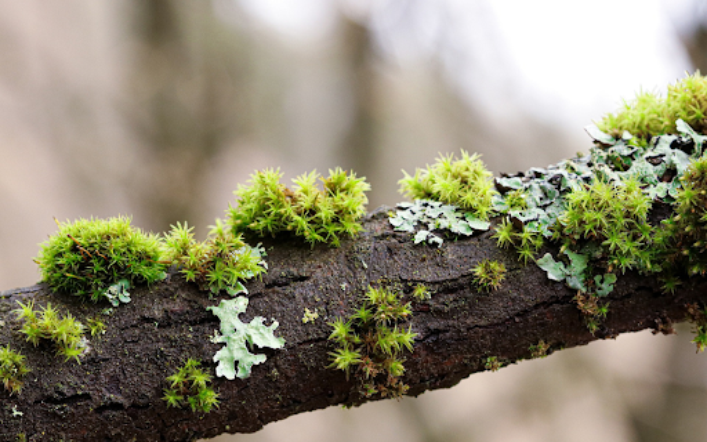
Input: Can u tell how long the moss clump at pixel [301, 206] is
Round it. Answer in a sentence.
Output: The longest side of the moss clump at pixel [301, 206] is approximately 2 centimetres.
